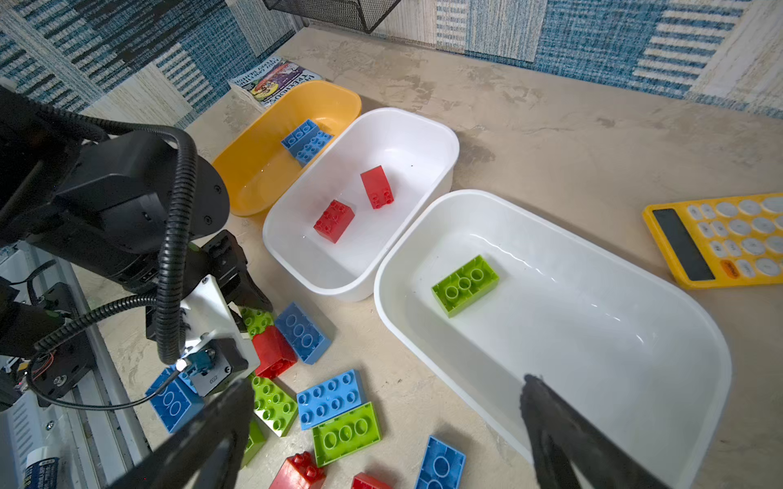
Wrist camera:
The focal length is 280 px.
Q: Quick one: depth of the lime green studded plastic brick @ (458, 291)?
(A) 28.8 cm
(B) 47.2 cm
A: A
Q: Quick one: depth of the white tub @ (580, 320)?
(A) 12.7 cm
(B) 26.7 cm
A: B
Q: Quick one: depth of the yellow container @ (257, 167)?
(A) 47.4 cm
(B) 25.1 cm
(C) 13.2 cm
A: A
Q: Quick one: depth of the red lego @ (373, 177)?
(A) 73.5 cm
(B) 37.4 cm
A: B
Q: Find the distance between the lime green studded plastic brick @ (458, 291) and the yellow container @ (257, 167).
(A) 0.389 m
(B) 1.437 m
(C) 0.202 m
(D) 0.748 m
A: A
